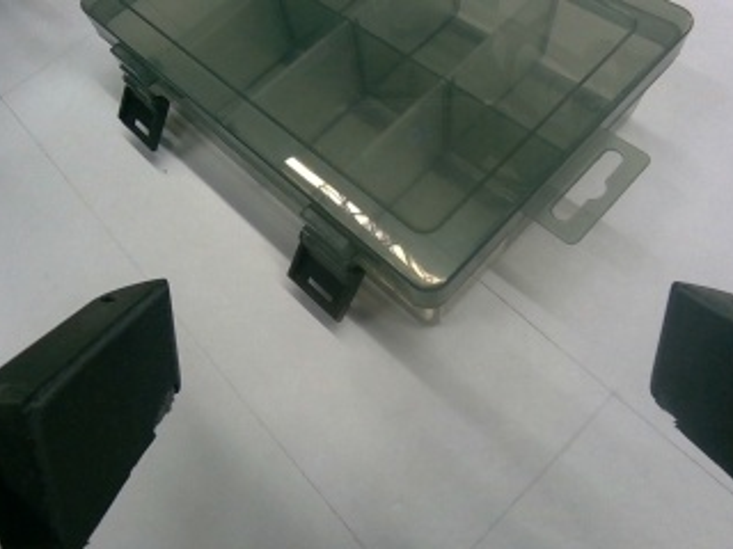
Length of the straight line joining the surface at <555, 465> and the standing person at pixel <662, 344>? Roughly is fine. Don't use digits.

Not in view.

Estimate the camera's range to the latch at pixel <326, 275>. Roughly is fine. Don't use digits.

Eighteen centimetres.

